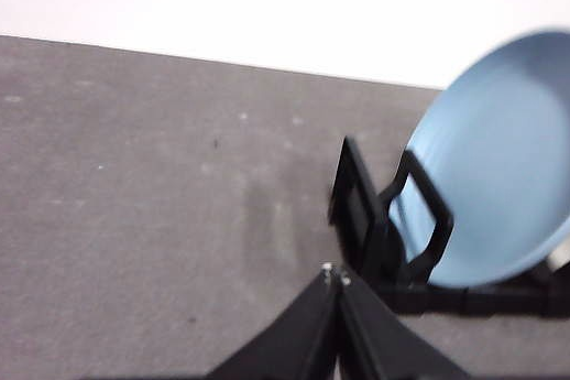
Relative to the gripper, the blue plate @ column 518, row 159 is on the right.
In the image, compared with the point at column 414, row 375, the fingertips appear higher.
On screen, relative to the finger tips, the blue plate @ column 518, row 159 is higher.
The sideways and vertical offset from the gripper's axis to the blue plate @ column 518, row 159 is 0.133 m right and 0.042 m down.
